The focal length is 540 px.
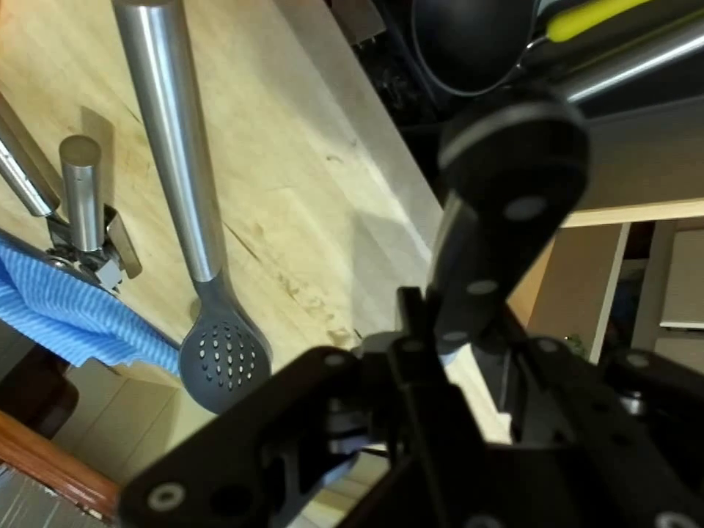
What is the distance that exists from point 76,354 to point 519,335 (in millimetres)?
538

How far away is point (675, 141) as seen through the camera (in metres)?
0.297

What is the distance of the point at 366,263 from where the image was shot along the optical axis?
10.42 inches

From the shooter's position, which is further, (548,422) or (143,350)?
(143,350)

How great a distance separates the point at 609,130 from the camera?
322 millimetres

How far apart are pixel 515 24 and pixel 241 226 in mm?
191

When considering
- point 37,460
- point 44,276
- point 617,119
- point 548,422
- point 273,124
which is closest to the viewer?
point 548,422

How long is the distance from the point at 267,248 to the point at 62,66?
0.431 ft

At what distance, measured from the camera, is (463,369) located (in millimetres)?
300

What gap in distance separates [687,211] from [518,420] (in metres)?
0.209

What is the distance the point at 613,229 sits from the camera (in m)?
0.862

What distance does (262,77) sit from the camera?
20.1cm

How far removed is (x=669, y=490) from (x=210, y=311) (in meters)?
0.313

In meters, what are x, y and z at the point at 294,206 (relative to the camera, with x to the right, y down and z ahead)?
(-0.027, -0.027, 0.255)

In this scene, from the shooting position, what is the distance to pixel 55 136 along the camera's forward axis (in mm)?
309

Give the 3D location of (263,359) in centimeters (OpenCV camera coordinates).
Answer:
(-6.9, 7.5, 41.9)

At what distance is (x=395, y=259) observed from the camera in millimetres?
251

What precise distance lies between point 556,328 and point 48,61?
0.709 metres

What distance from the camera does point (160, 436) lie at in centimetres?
87.6

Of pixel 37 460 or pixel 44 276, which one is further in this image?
pixel 37 460

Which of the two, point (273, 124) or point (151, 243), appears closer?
point (273, 124)

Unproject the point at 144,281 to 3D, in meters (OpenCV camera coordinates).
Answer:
(-0.165, 0.014, 0.427)

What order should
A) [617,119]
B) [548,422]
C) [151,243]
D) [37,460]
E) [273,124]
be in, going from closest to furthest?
[548,422], [273,124], [617,119], [151,243], [37,460]
